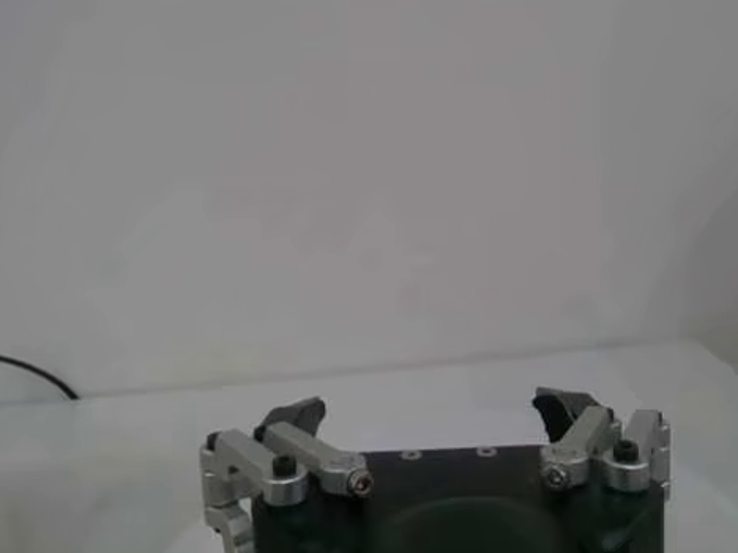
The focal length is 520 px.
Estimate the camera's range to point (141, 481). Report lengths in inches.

17.2in from the camera.

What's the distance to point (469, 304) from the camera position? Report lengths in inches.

Somewhere near 22.2in.

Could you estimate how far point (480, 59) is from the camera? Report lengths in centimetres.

Somewhere near 49.3cm.

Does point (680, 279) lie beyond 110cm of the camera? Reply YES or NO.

NO

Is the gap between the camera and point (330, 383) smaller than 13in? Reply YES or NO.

NO

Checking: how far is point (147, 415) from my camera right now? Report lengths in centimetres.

The depth is 57.3cm.

